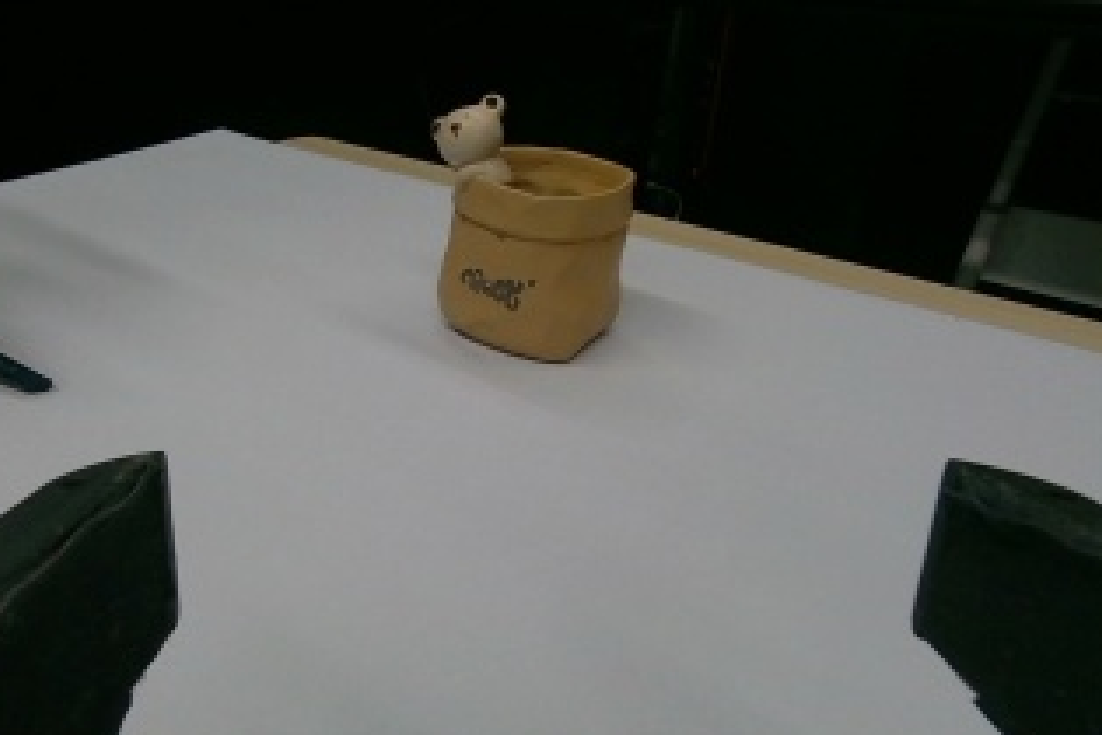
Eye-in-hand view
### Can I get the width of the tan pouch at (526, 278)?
About 7.6 cm.

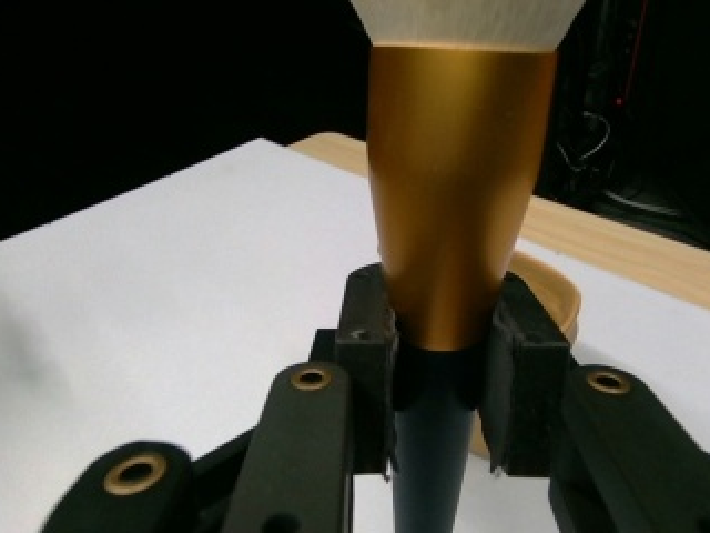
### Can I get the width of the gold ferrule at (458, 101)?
About 2.3 cm.

